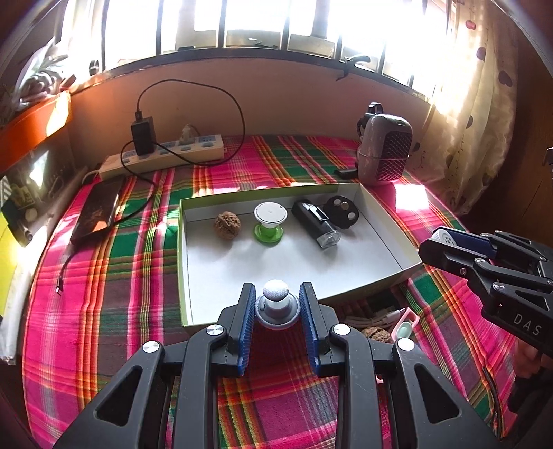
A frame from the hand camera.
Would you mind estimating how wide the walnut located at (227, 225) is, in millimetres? I'd say 28mm.
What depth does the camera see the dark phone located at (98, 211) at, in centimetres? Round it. 23cm, roughly.
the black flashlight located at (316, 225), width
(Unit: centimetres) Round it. That'd be about 3cm.
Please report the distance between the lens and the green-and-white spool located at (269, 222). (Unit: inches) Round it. That's 8in.
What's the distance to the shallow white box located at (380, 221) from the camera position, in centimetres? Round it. 25cm from the camera.
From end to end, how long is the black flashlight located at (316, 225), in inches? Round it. About 3in.
